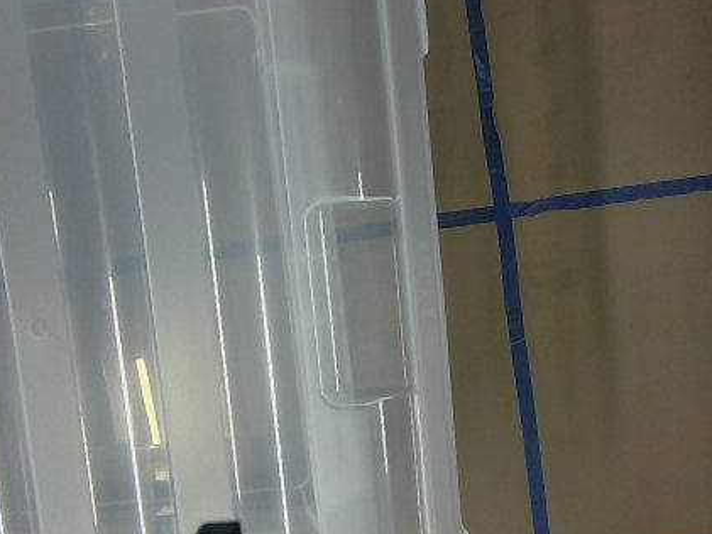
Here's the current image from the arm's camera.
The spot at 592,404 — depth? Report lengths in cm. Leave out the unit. 50.0
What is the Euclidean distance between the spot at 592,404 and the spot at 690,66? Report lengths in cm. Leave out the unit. 22.1
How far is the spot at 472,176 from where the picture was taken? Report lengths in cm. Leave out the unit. 48.7
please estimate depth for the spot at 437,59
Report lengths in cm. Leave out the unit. 48.1
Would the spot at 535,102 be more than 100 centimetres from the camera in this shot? no
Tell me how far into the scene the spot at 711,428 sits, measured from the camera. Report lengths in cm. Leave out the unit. 49.5
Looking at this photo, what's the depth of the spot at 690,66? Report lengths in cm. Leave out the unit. 46.5
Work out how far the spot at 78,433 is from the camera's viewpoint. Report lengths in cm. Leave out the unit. 51.8
